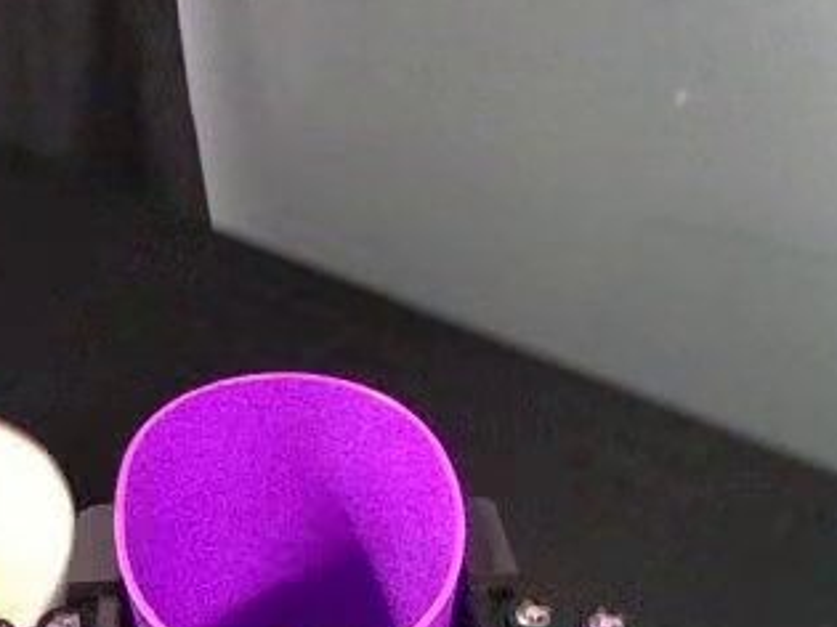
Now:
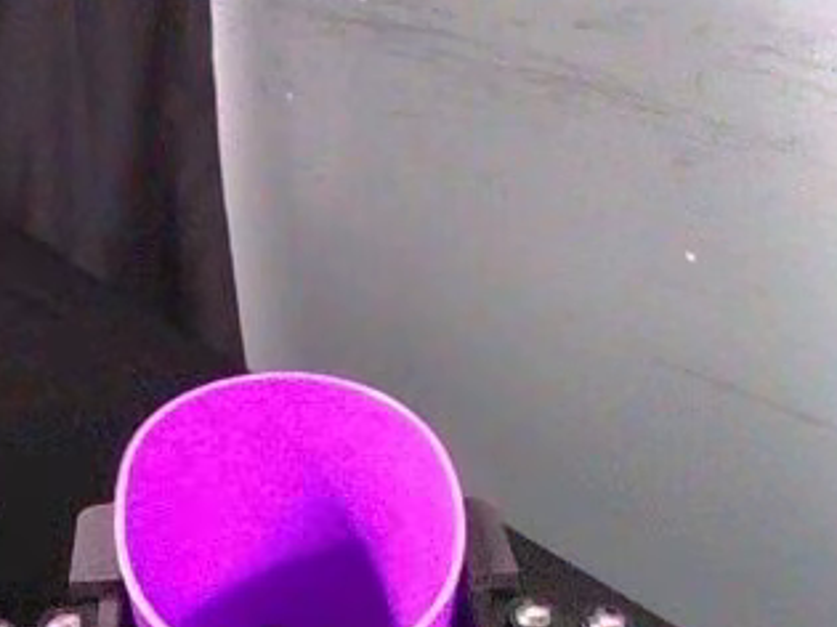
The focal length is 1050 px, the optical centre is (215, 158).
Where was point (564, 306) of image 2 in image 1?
[551, 175]
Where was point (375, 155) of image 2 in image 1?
[346, 42]
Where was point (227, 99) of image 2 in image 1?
[190, 8]
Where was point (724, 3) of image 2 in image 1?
out of view
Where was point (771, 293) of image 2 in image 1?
[770, 123]
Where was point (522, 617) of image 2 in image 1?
on the gripper
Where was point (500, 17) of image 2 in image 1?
out of view
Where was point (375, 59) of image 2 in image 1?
out of view
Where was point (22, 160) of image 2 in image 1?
out of view
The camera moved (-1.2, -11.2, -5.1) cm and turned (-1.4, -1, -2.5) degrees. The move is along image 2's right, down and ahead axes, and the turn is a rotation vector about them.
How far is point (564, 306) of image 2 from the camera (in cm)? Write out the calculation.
In image 1: (551, 175)
Lens distortion: small
Corrected for the turn = (551, 175) rotated by (1.4, 1, 2.5) degrees = (571, 164)
Shift in y = 164 − 306 = -142 px
Pixels from centre = 164 − 158 = 6 px
Depth = (focal length × move down − pixels from centre × move ahead) / shift = (1050 × (-11.2) − 6 × (-5.1)) / (-142) = (-11760 − (-30.6)) / (-142) = -11729.4 / (-142) = 82.6 cm
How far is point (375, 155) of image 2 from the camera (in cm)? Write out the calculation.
In image 1: (346, 42)
Lens distortion: small
Corrected for the turn = (346, 42) rotated by (1.4, 1, 2.5) degrees = (371, 22)
Shift in y = 22 − 155 = -133 px
Pixels from centre = 22 − 158 = -136 px
Depth = (focal length × move down − pixels from centre × move ahead) / shift = (1050 × (-11.2) − (-136) × (-5.1)) / (-133) = (-11760 − 693.6) / (-133) = -12453.6 / (-133) = 93.6 cm
